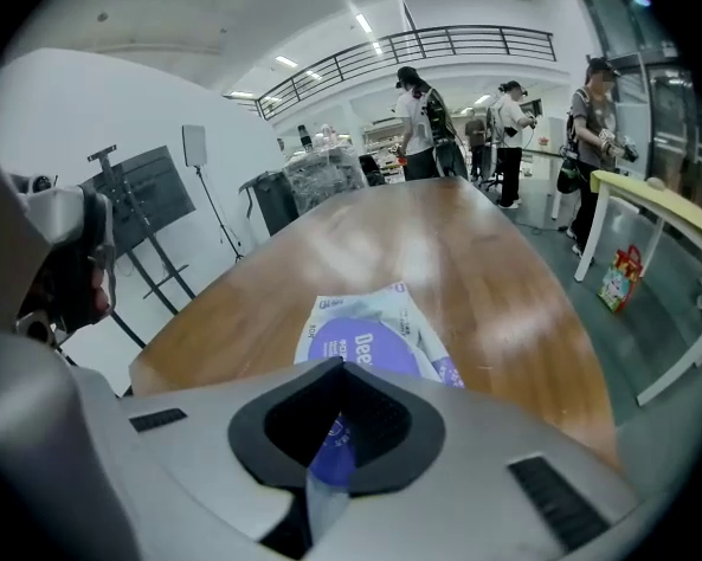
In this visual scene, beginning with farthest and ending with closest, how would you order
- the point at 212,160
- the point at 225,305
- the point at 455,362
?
the point at 212,160 → the point at 225,305 → the point at 455,362

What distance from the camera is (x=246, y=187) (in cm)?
167.2

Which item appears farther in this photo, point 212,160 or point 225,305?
point 212,160

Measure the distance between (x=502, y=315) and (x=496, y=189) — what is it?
390.8 cm

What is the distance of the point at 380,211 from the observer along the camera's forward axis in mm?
451

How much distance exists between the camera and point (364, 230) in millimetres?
373

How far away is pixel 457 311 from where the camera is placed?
0.158 m

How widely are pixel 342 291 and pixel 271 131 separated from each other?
3785 millimetres

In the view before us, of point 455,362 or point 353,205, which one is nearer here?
point 455,362

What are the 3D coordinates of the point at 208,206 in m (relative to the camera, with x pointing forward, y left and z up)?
(1.513, 1.513, 0.783)

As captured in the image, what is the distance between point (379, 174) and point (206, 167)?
204.6cm

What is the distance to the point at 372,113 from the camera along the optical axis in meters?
3.616

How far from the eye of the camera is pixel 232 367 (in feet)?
0.537

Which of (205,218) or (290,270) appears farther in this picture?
(205,218)

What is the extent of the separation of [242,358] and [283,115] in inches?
235.10

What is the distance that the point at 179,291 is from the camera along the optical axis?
4.317 ft

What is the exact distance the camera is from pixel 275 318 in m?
0.214

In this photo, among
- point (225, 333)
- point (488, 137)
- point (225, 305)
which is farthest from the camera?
point (488, 137)

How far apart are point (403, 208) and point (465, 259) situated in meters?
0.264

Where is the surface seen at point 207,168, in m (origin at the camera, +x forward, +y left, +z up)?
(1.424, 1.560, 1.215)

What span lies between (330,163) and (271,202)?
0.908m

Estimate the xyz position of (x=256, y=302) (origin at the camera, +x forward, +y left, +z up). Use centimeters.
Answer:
(25.3, 14.4, -3.4)

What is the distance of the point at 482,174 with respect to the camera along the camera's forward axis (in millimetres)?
2731
